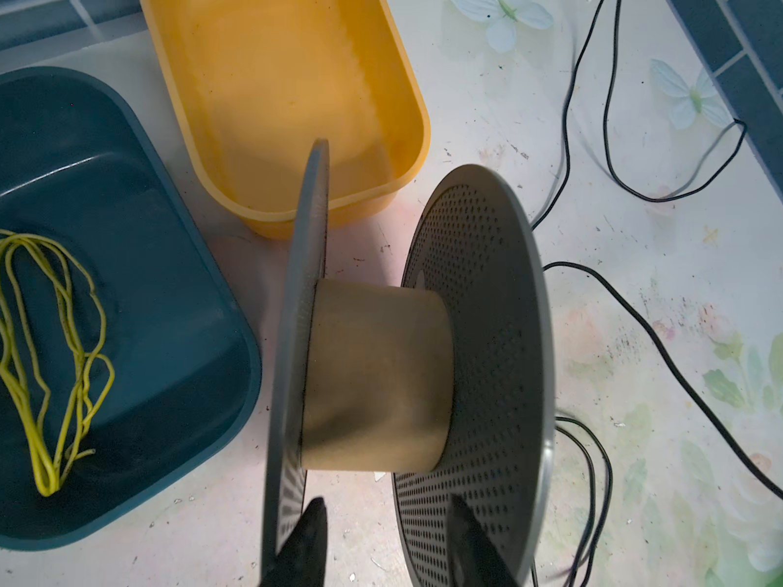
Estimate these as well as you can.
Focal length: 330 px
how far do I still have to push forward to be even with the yellow button seen at 373,422
(in cm)
Not visible? Then just say "skip".

skip

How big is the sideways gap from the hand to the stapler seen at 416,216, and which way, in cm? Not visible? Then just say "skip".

skip

Where does the dark blue bin seen at 130,255 sit laterally compared with the fingertips, in cm? Not visible? Then just say "skip".

Left by 19.0 cm.

how far to the tan core seen at 373,375 from the fingertips
(in cm)
Not visible? Then just say "skip".

Approx. 4.9 cm.

